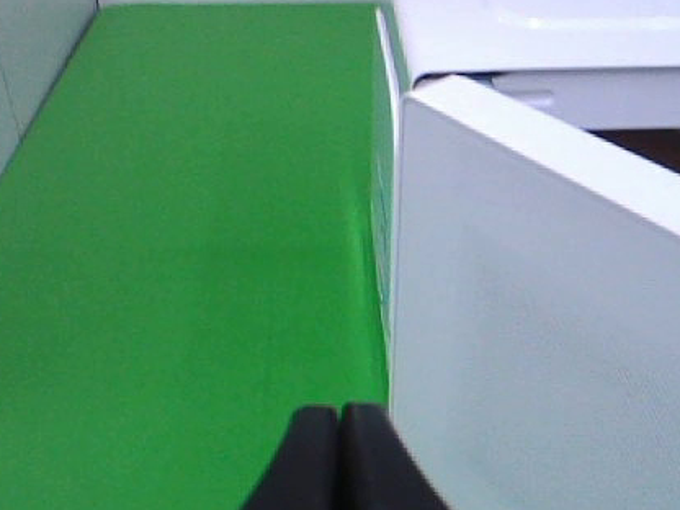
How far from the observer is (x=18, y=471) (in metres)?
0.523

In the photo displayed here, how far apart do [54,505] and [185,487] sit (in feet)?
0.260

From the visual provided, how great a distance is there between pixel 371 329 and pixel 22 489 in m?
0.272

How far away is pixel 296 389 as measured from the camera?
58.0 cm

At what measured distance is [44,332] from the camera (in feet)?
2.101

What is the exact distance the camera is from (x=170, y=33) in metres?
1.203

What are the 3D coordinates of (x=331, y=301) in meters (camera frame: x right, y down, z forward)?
(-0.007, 0.039, 0.666)

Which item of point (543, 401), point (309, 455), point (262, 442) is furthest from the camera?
point (262, 442)

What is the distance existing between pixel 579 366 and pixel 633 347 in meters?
0.030

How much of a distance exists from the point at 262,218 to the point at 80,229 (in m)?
0.171

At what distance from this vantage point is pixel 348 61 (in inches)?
43.45

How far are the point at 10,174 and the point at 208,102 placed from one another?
255mm

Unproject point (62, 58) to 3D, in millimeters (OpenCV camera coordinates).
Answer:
(-368, -262, 1077)

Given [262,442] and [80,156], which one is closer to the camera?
[262,442]

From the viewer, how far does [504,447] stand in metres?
0.376

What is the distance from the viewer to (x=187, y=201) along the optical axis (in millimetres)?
804

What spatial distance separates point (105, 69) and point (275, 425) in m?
0.706

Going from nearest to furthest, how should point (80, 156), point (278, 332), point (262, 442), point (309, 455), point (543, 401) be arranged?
point (309, 455) < point (543, 401) < point (262, 442) < point (278, 332) < point (80, 156)

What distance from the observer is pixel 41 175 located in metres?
0.855

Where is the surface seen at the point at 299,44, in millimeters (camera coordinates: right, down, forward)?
(-57, -300, 1155)

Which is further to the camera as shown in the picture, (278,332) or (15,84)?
(15,84)

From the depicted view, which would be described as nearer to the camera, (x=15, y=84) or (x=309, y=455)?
(x=309, y=455)

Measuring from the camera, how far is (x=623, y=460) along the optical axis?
31.5 cm
